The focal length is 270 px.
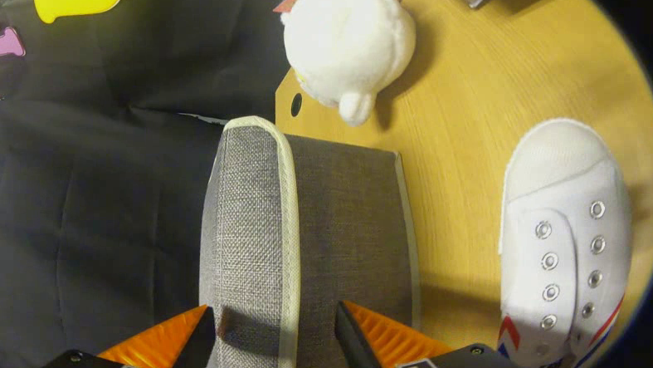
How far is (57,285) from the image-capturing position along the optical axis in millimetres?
538

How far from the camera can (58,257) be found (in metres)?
0.575

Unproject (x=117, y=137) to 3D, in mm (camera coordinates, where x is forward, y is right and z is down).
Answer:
(810, -790, -224)

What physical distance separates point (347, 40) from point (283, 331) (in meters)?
0.253

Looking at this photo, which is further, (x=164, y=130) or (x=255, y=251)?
(x=164, y=130)

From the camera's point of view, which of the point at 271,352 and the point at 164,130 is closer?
the point at 271,352

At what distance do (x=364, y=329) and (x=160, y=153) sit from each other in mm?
1024

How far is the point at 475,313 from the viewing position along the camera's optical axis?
0.164 m

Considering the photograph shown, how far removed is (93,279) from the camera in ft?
2.062

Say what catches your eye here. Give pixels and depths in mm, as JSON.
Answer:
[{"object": "table", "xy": [481, 96], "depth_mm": 188}]

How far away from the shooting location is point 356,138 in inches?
14.02

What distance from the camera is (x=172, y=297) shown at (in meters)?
0.762

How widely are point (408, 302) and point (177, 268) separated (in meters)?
0.866

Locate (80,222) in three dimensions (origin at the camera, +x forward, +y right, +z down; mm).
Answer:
(665, -864, 147)

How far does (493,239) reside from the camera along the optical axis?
6.71 inches

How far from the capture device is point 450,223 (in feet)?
0.689

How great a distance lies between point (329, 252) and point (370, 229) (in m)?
0.046

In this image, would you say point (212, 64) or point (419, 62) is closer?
point (419, 62)
